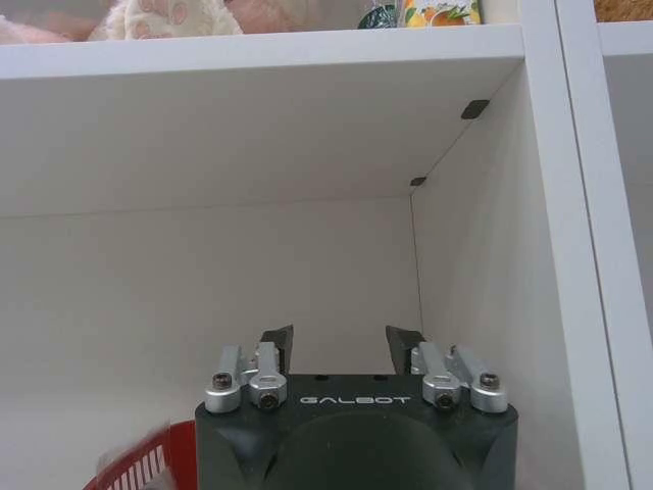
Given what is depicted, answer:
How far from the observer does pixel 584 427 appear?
16.5cm

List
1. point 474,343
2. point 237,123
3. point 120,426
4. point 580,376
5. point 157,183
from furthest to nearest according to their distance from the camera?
point 120,426
point 157,183
point 474,343
point 237,123
point 580,376

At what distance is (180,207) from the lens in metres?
0.411

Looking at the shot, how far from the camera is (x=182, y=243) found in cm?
41.3

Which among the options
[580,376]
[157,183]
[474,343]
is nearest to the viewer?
[580,376]

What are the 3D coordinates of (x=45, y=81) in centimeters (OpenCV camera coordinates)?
(-13.1, -7.9, 18.8)

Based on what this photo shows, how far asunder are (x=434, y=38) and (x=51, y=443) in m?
0.469

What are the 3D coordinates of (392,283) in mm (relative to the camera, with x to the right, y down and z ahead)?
(72, 36, 411)

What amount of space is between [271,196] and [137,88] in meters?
0.202

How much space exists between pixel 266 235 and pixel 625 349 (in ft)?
1.030

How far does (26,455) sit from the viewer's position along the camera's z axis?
381mm

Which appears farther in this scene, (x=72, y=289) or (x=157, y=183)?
(x=72, y=289)

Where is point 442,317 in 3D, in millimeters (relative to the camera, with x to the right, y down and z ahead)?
(103, 59, 340)

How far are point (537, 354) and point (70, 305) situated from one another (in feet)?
1.362

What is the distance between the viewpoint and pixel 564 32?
0.192 meters

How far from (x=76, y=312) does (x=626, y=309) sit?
44.6 centimetres

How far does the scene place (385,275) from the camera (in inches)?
16.21

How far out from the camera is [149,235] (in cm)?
41.3

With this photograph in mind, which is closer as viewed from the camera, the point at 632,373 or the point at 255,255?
the point at 632,373

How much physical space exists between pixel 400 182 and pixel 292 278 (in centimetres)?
14.3

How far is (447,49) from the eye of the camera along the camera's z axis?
189mm

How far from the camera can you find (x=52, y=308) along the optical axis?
1.316ft

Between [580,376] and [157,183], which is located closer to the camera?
[580,376]
